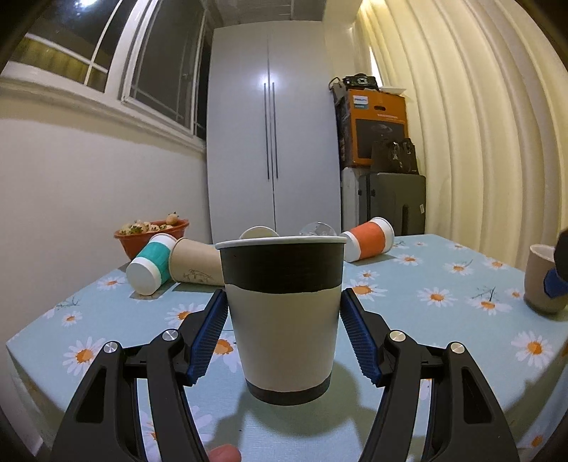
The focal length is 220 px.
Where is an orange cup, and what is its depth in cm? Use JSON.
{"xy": [371, 238], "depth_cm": 36.1}
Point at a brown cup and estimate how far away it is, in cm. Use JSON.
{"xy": [194, 262], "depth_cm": 28.0}
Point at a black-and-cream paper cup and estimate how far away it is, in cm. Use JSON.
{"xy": [283, 284], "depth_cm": 9.0}
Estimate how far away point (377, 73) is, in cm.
138.3
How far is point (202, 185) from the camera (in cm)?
154.4
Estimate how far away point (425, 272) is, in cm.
29.8
